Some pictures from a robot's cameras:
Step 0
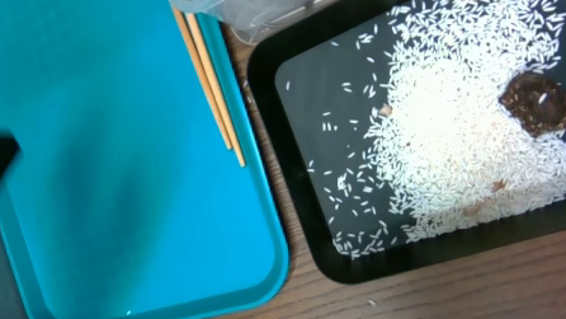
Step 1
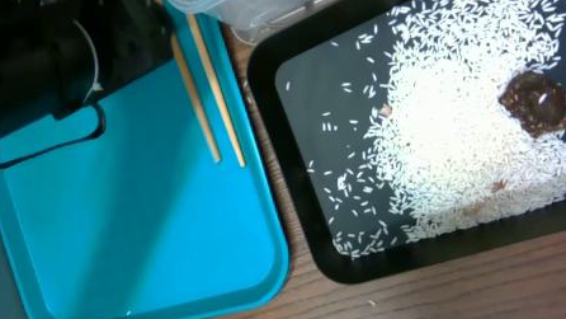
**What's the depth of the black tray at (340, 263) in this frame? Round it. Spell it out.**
Thirteen inches

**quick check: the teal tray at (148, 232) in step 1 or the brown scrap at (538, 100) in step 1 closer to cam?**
The brown scrap

